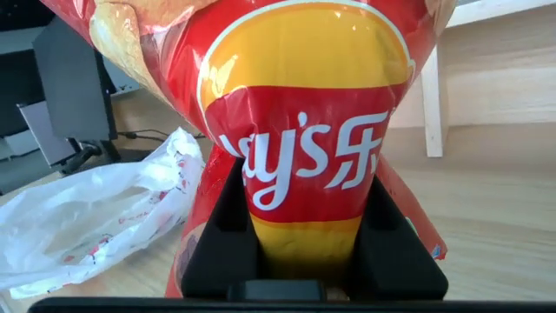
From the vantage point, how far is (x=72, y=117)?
2.237 ft

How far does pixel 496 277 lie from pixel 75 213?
0.550 m

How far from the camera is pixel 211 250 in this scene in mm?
72

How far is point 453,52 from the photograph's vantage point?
0.406m

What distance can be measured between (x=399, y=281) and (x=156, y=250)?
0.355 m

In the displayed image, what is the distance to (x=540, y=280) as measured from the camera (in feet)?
0.648

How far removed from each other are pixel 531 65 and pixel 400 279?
44.9cm

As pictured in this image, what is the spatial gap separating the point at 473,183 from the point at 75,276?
441 mm

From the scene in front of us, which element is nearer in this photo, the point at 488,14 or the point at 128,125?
the point at 488,14

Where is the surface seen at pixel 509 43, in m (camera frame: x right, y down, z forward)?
(0.301, -0.147, 0.366)

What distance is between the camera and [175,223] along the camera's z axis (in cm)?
37.3

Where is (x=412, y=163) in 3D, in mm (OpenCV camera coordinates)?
(179, 11, 377)

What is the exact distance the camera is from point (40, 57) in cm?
77.1

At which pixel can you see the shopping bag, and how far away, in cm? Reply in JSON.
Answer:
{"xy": [95, 213], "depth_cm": 47.3}

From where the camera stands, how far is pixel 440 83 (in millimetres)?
359

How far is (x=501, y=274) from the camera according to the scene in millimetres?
208

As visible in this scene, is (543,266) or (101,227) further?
(101,227)

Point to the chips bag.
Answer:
(308, 130)

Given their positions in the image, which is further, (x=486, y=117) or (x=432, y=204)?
(x=486, y=117)
